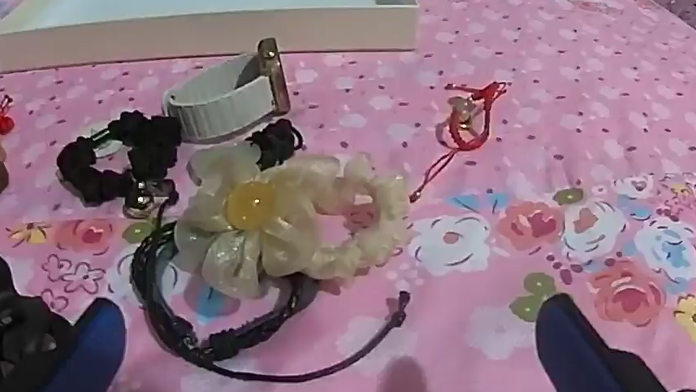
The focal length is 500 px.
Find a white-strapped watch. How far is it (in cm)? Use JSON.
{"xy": [238, 93], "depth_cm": 25.2}
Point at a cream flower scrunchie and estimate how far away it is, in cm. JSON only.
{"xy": [252, 221], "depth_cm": 17.5}
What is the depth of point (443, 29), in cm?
37.2
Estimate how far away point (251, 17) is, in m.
0.33
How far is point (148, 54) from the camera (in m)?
0.34
